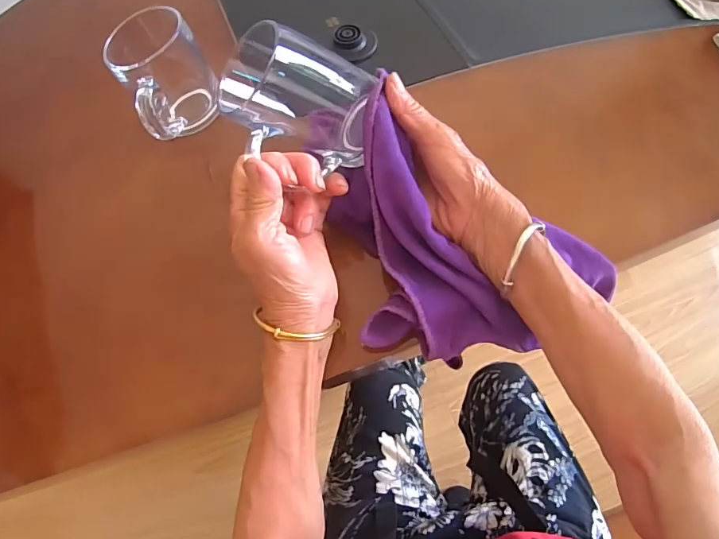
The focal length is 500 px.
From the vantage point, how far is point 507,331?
0.36 m

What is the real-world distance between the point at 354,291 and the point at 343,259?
0.03 meters

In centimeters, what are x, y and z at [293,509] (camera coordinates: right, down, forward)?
(-4.4, 16.6, 31.2)

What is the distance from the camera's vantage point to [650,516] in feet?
0.77

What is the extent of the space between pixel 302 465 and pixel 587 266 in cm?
26.8

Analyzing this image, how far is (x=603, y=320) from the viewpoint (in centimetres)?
29.2

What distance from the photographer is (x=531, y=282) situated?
322 mm

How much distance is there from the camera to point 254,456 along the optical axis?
31.9 cm

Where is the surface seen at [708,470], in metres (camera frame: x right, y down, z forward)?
(0.214, 0.109, 0.223)

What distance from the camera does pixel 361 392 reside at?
607 millimetres

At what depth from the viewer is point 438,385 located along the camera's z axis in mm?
1039

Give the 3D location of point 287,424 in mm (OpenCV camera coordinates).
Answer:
(-48, 105, 319)

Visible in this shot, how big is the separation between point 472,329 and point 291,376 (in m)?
0.14

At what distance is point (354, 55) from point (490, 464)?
48.3cm

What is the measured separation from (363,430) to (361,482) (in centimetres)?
6.6

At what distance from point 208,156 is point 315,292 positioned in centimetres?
19.7

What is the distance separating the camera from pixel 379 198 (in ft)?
1.13

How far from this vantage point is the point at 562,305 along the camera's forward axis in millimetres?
306
